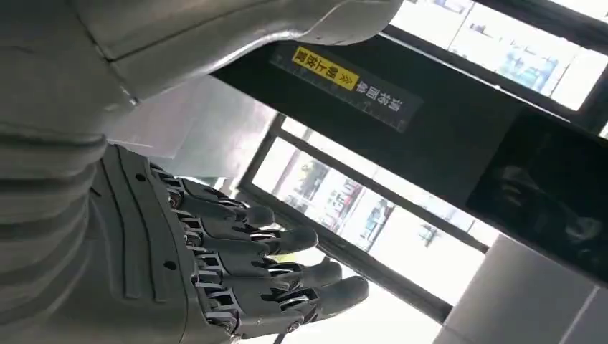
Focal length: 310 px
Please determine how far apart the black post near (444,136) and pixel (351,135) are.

approximately 0.12 metres

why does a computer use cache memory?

Cache keeps frequently used data close to the processor so it can be fetched faster than from main memory.

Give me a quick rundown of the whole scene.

A grey robotic hand with jointed fingers fills the left side of a tilted indoor view. A dark panel with a yellow and white Chinese-text label crosses the upper right. Bright windows with dark frames are behind, with a washed-out view outside.

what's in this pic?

A grey robot hand reaches in from the left near a dark panel with a Chinese-text label, with bright windows in the background.

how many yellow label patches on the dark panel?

There is one yellow label patch on the dark panel.

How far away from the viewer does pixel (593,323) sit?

approximately 2.13 metres

